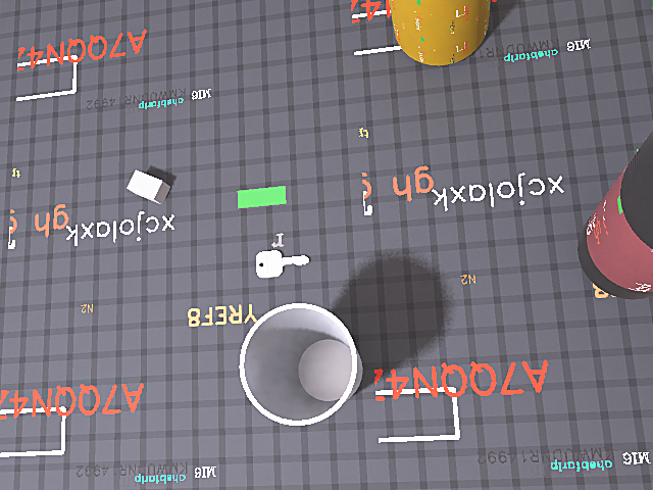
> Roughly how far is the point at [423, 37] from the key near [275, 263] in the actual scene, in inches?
I'd say 8.5 inches.
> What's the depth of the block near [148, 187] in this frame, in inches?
Depth: 23.8 inches.
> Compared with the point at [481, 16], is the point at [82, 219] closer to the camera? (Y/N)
N
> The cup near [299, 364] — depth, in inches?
It's about 22.1 inches away.
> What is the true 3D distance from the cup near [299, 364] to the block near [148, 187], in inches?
I'd say 7.9 inches.
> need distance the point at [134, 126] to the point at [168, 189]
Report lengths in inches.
Just about 2.8 inches.
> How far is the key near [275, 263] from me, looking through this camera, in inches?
Close to 23.0 inches.
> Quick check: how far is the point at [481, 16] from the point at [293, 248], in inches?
Looks like 9.2 inches.
